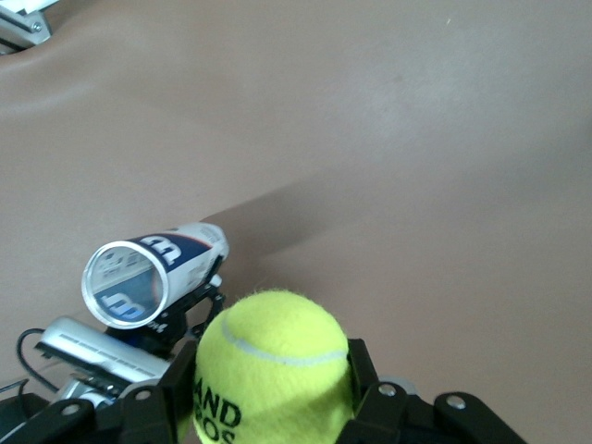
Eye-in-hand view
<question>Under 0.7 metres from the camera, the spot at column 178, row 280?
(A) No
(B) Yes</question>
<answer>B</answer>
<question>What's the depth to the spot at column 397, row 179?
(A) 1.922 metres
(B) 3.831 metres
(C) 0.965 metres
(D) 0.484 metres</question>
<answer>D</answer>
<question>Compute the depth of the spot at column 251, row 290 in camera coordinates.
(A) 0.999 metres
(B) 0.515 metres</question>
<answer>B</answer>
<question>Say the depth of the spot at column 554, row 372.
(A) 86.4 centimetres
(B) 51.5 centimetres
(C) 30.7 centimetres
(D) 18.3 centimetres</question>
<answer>B</answer>
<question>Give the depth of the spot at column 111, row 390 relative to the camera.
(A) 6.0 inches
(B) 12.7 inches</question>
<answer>B</answer>
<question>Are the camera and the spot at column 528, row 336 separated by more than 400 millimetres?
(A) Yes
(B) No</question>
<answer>A</answer>
